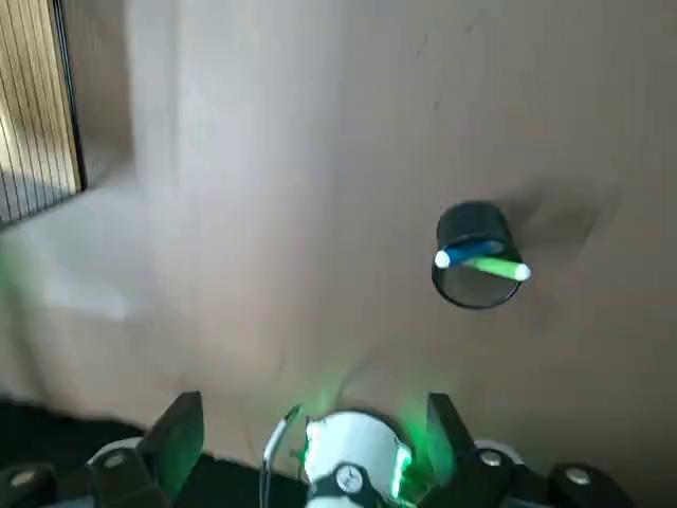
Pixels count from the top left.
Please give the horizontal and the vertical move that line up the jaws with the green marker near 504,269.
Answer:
Right: 0.171 m and up: 0.012 m
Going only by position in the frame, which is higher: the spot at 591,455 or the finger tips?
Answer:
The finger tips
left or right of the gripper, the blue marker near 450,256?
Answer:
Right
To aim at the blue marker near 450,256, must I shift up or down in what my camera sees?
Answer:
Up
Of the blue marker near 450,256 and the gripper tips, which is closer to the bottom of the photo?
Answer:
The gripper tips
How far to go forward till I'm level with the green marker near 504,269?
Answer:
Approx. 0.255 m
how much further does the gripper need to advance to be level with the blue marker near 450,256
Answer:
Approx. 0.254 m
